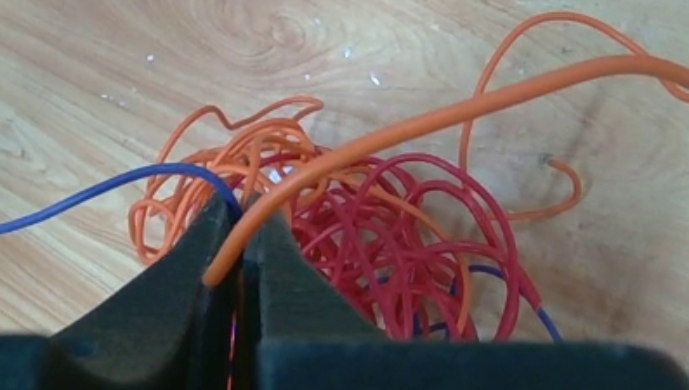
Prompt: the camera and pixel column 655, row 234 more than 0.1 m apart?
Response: Yes

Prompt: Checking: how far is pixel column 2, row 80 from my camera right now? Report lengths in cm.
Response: Roughly 31.7 cm

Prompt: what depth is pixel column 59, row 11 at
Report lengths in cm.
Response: Roughly 30.6 cm

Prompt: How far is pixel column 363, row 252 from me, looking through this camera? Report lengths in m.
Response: Roughly 0.198 m

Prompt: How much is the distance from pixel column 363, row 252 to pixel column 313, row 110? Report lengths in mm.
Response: Roughly 69 mm

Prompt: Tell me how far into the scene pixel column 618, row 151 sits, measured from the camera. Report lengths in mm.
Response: Roughly 212 mm

